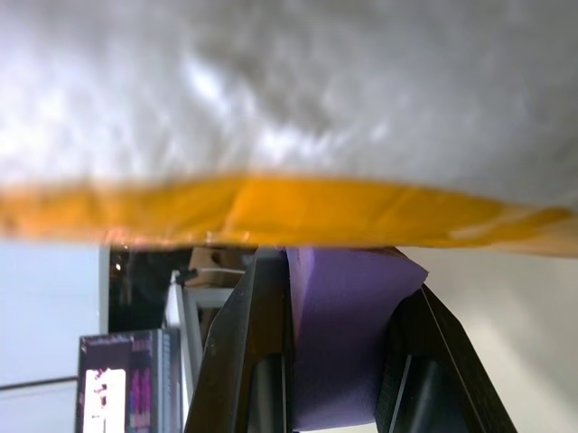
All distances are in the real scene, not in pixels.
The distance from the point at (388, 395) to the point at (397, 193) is 4.1 centimeters.
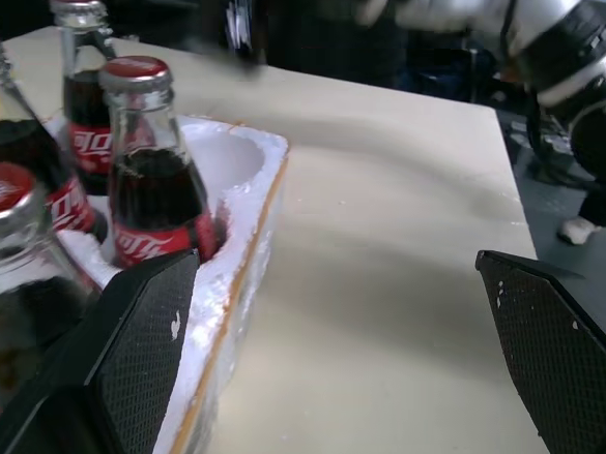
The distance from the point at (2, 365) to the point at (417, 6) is 31.3 centimeters.
